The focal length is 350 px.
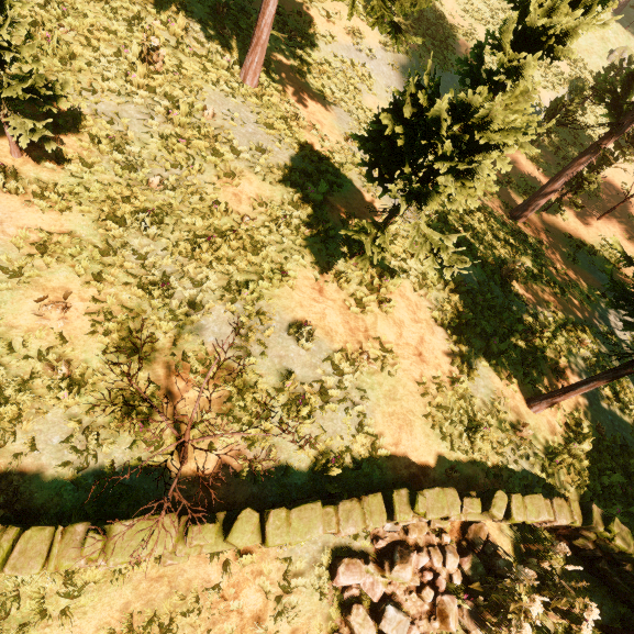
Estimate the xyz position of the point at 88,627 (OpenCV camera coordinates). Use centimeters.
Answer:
(-293, 400, 435)

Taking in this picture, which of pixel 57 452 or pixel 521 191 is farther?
pixel 521 191

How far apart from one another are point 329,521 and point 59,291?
19.5ft

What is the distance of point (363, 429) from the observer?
6.93 metres

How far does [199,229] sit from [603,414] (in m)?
12.6

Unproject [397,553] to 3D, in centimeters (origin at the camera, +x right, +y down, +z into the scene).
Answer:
(135, 397, 574)

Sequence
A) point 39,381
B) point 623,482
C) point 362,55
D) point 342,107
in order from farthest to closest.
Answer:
1. point 362,55
2. point 342,107
3. point 623,482
4. point 39,381

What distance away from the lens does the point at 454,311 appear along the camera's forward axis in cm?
1014

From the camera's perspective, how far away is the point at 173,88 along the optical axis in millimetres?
10004

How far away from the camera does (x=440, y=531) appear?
6494 mm

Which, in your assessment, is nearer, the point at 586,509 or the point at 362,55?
the point at 586,509

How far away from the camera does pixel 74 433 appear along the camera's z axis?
17.3ft

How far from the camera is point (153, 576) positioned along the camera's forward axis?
481cm

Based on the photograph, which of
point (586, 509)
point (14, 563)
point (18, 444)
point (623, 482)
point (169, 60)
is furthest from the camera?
point (169, 60)

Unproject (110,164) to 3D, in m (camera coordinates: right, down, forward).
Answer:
(-4.63, -3.41, 8.03)

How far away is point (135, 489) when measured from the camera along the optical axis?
527 centimetres

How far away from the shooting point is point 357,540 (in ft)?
19.3

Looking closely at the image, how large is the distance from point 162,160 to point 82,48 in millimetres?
3850

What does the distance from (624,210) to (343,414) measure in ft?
83.9

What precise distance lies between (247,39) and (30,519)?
51.4 feet

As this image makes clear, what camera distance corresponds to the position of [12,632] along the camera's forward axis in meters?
4.07

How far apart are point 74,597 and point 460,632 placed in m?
6.08
